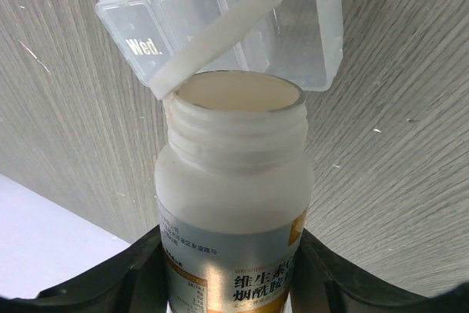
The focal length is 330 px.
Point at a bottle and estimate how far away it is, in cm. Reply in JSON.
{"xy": [232, 167], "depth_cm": 8.4}
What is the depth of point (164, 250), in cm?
11.1
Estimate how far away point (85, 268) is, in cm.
63.5
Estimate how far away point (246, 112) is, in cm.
7.8
